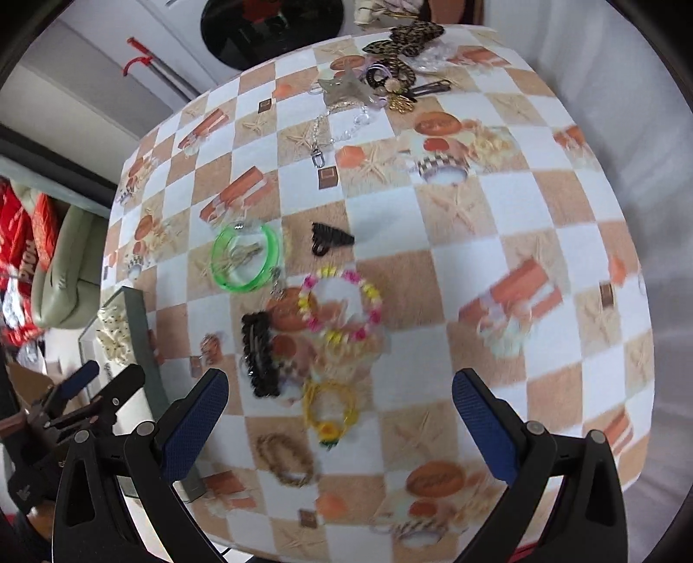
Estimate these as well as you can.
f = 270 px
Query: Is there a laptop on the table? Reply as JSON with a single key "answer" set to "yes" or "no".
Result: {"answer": "no"}
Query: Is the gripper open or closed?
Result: The gripper is open.
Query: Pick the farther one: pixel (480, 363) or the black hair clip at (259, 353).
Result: The black hair clip at (259, 353)
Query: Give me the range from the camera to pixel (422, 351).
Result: Approximately 20.7 centimeters
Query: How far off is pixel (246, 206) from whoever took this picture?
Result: Approximately 27.3 centimeters
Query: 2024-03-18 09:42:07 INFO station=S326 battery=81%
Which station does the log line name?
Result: S326
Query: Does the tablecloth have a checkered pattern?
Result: Yes, it does.
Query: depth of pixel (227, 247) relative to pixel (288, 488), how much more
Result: Approximately 5.6 centimeters
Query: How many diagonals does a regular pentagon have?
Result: A regular pentagon has five diagonals.
